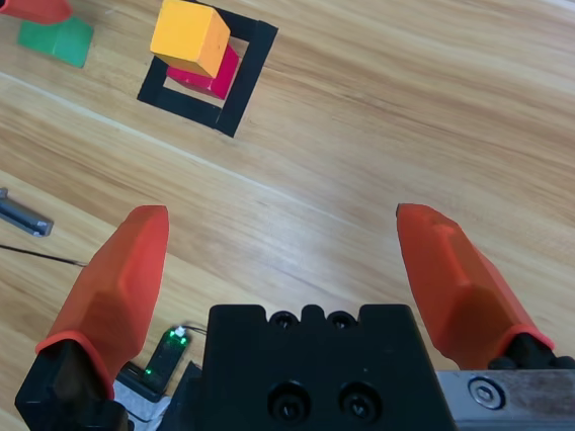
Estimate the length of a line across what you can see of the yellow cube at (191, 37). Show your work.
True size ≈ 5.2 cm
Edge pixels: (155, 27), (225, 46)
Size in pixels = sqrt((225 - 155)^2 + (46 - 27)^2) = 73 px
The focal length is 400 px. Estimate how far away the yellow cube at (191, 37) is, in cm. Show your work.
Distance = focal length * true size / size in pixels = 400 * 5.2 / 73 = 28.5 cm
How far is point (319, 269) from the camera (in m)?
0.34
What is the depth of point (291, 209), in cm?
34.2
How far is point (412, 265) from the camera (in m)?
0.13
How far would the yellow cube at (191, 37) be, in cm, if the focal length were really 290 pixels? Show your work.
Distance = focal length * true size / size in pixels = 290 * 5.2 / 73 = 20.7 cm
